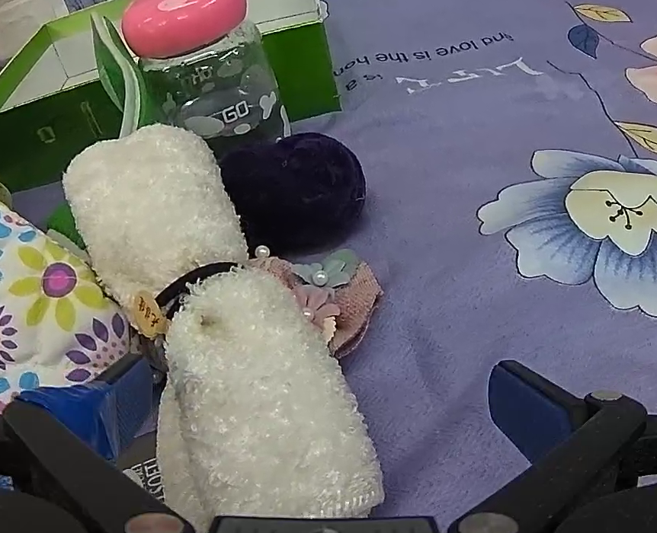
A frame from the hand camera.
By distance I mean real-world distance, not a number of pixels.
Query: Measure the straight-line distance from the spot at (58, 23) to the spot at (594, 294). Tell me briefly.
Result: roughly 54.1 cm
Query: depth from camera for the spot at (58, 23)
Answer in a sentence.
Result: Its depth is about 49.5 cm.
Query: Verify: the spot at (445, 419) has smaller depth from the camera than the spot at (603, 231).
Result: Yes
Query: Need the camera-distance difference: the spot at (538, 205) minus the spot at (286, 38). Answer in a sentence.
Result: My estimate is -7.5 cm.
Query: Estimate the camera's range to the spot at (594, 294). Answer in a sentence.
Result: It's 21.0 cm away.
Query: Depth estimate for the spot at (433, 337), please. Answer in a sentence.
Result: It's 20.8 cm away.
